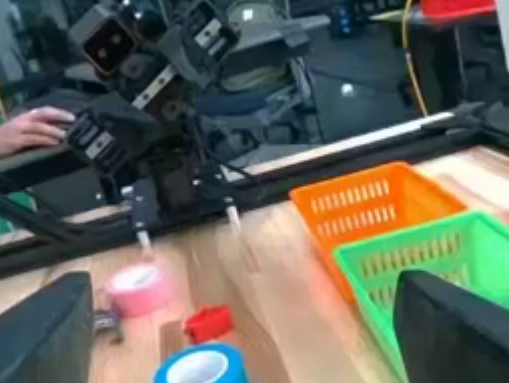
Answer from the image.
Quick check: is the pink roll at (x=137, y=287) more than 76 mm wide?
Options: No | Yes
No
If the blue tape roll at (x=201, y=377) marks the destination, how far should the pink roll at (x=137, y=287) travel left/right, up/down and forward/back as the camera sees it?
Options: left 56 mm, up 40 mm, back 137 mm | right 56 mm, up 40 mm, back 137 mm | right 56 mm, down 40 mm, back 137 mm | left 56 mm, down 40 mm, back 137 mm
right 56 mm, down 40 mm, back 137 mm
